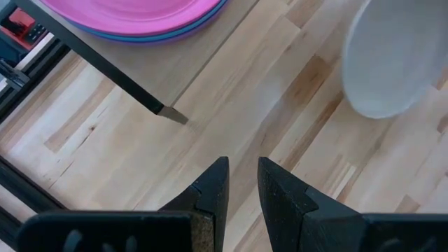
### Sideways move to line up with the pink plate at (x=124, y=17), please. (Unit: millimeters) Answer in a sentence.
Measured sideways from the fingers, the position of the pink plate at (x=124, y=17) is 98 mm to the left.

### Does the blue plate at (x=170, y=35) sit on the left-hand side of the gripper in this picture? Yes or no?
yes

### From the fingertips, how far forward (along the gripper axis) is the pink plate at (x=124, y=17)? (Unit: millimeters) Answer in a sentence.
Counting only the direction the gripper points, the pink plate at (x=124, y=17) is ahead of the jaw tips by 120 mm.

### By how much should the gripper move forward to bring its tips level with the blue plate at (x=170, y=35)? (Unit: millimeters) Answer in a sentence.
The forward distance from the fingertips along the gripper's axis to the blue plate at (x=170, y=35) is 116 mm.

### As the gripper's camera sees it, which way, up or down, to aim at the blue plate at (x=170, y=35)? Answer in a sentence.
To face the blue plate at (x=170, y=35) head-on, the arm should shift in its camera frame up.

### on the wrist cam picture how far up or down is the pink plate at (x=124, y=17) from where the fingers aim
(Unit: millimeters) Answer in a sentence.
Seen from the wrist camera, the pink plate at (x=124, y=17) sits off the gripper axis vertically, at 79 mm up.

